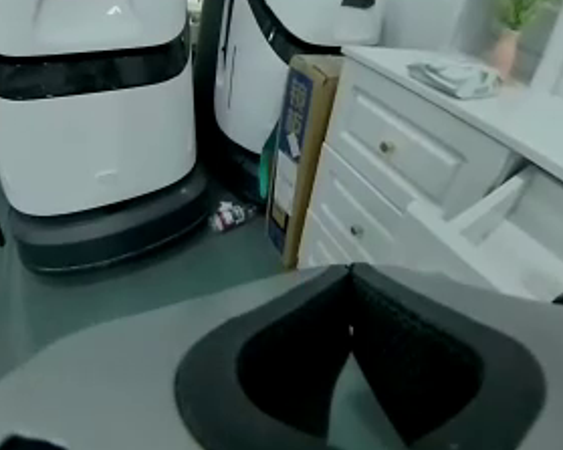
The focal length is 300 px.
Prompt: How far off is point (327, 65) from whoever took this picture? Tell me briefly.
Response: From the lens, point (327, 65) is about 62.5 centimetres away.

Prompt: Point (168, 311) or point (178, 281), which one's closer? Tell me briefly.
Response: Of point (178, 281) and point (168, 311), the shallower in depth is point (168, 311).

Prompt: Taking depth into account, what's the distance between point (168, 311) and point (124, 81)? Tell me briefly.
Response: Straight-line distance, point (168, 311) to point (124, 81): 73.3 centimetres.

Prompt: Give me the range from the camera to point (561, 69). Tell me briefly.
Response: From the viewpoint of this photo, point (561, 69) is 53.0 centimetres away.

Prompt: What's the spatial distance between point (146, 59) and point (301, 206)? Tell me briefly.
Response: distance from point (146, 59) to point (301, 206) is roughly 55.4 centimetres

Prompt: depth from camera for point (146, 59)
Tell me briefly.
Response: From the lens, point (146, 59) is about 64.1 centimetres away.

